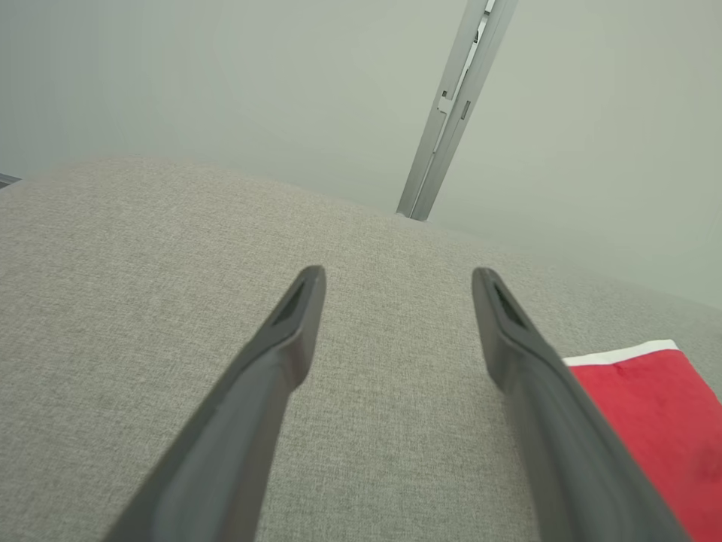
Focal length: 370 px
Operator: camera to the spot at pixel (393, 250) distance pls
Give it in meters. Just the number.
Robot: 0.382
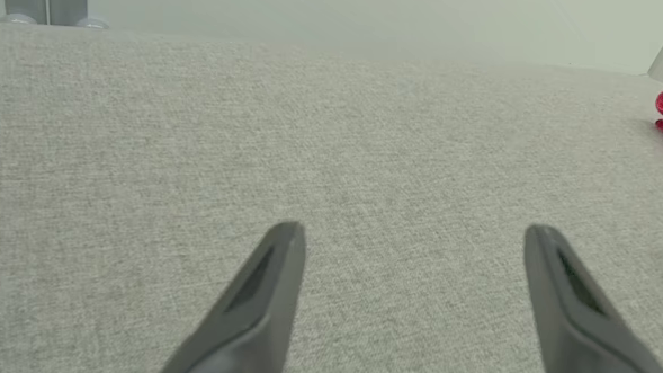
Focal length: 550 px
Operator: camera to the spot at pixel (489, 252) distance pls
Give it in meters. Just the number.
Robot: 0.220
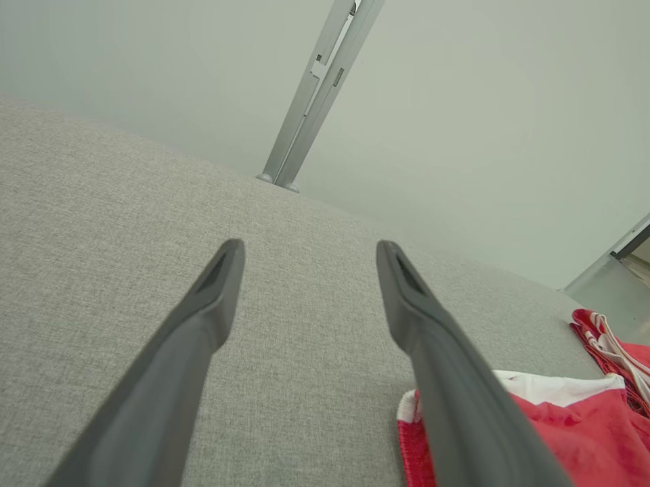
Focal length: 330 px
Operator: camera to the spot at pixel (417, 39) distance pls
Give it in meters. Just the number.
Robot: 0.601
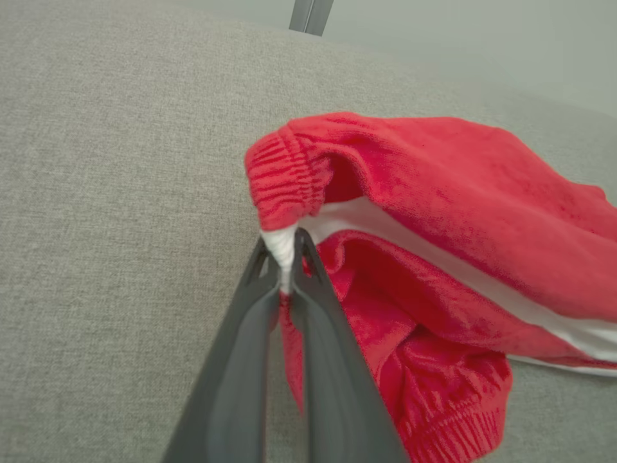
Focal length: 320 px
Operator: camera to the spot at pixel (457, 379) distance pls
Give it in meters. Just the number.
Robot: 0.140
